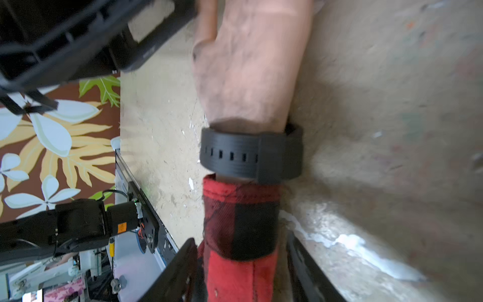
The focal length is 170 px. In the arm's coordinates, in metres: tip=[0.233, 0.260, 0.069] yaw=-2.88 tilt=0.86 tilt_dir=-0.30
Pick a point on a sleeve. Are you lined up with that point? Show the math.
Sleeve: at (240, 209)
Going straight down, the gripper lands at: (246, 244)
Offset right in the picture: about -0.003 m
Offset up in the picture: about 0.019 m
Picture right, in the arm's axes = (cos(yaw), sin(yaw)) = (cos(-2.88), sin(-2.88)) = (-0.966, -0.259)
Picture up, in the arm's axes = (-sin(yaw), cos(yaw)) = (0.259, -0.966)
Move = offset right * picture right + offset up * picture up = -0.003 * (-0.966, -0.259) + 0.019 * (0.259, -0.966) = (0.008, -0.018) m
Target = tip + move = (0.233, 0.260) + (0.008, -0.018) = (0.241, 0.242) m
Distance to move = sqrt(0.008^2 + (-0.018)^2) = 0.01970 m
Lined up (within 0.02 m)? 0.01970 < 0.02, so yes
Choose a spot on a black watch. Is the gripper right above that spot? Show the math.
Black watch: at (251, 154)
Going straight down, the gripper lands at: (246, 244)
Offset right in the picture: about 0.006 m
Offset up in the picture: about 0.049 m
Picture right, in the arm's axes = (cos(yaw), sin(yaw)) = (cos(-2.88), sin(-2.88)) = (-0.966, -0.259)
Picture up, in the arm's axes = (-sin(yaw), cos(yaw)) = (0.259, -0.966)
Move = offset right * picture right + offset up * picture up = 0.006 * (-0.966, -0.259) + 0.049 * (0.259, -0.966) = (0.007, -0.049) m
Target = tip + move = (0.233, 0.260) + (0.007, -0.049) = (0.240, 0.211) m
Distance to move = sqrt(0.007^2 + (-0.049)^2) = 0.049 m
Lined up (within 0.02 m)? 0.049 >= 0.02, so no
